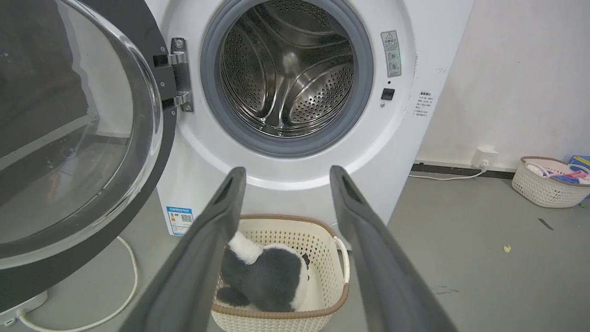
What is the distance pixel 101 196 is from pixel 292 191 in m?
0.36

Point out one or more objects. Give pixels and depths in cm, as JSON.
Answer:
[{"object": "white washing machine", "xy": [405, 152], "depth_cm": 48.9}, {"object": "cream basket", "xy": [339, 294], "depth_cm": 44.4}]

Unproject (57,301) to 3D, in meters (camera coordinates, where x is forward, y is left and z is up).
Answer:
(0.489, 0.553, -0.330)

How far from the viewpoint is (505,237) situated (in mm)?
788

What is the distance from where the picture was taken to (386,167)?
0.51 m

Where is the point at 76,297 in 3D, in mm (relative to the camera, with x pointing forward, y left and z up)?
(503, 516, -324)

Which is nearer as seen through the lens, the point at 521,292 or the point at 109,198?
the point at 109,198

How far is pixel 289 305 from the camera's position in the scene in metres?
0.46

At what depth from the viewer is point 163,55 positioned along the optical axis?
0.38 m

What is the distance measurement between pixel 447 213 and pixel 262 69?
895 mm

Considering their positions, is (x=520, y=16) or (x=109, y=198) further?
(x=520, y=16)

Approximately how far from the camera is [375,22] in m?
0.39

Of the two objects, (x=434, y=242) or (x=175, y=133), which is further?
(x=434, y=242)

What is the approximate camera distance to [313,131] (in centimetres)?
52.3

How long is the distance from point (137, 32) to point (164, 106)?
128 millimetres

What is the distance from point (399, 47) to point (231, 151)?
40.5cm

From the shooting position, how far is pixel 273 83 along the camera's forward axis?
79.0cm

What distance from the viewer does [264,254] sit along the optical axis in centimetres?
51.7
